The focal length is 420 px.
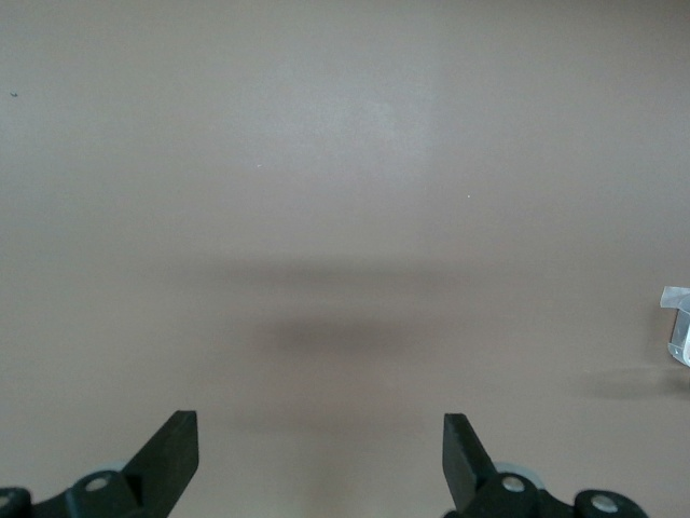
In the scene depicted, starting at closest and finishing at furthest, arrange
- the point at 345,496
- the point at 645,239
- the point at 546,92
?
the point at 546,92, the point at 645,239, the point at 345,496

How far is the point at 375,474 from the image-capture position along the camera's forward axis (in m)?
0.621

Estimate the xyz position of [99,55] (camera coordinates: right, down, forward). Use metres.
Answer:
(-0.302, -0.253, 0.504)

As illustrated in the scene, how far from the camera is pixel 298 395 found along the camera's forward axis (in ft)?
1.949

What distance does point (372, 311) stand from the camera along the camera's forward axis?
0.572m

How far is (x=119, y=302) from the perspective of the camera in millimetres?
564

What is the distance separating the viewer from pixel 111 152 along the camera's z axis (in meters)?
0.526

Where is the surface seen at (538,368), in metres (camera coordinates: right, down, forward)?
(0.271, 0.149, 0.592)

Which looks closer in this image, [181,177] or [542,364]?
[181,177]

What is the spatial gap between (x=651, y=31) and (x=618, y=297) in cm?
33.6

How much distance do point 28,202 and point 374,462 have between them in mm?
593

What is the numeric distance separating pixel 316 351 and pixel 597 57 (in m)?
0.521

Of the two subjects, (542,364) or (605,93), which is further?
(542,364)

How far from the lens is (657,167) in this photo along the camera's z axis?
0.539 meters

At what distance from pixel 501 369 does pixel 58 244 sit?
0.627m

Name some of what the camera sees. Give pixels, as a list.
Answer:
- box [679,325]

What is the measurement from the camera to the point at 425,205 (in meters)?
0.545

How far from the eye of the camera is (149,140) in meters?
0.524
